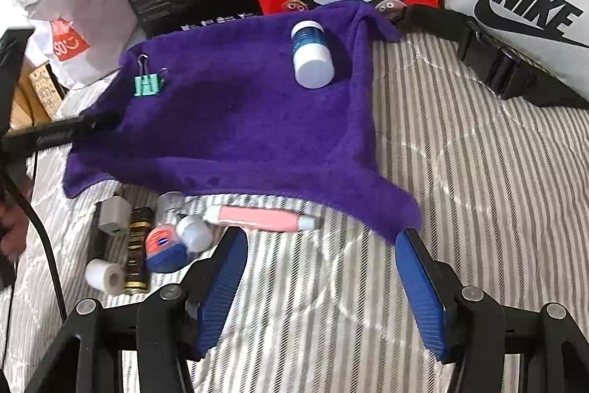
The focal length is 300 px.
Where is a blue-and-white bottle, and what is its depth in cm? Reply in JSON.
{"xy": [310, 53], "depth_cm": 26.8}
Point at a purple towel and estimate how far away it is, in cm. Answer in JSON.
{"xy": [236, 125], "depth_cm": 28.1}
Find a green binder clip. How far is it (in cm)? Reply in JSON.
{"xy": [148, 84], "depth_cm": 33.5}
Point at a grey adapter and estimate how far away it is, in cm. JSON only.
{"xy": [114, 215], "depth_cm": 22.4}
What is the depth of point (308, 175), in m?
0.20
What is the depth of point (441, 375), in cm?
14.1
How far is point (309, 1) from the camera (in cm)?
33.1
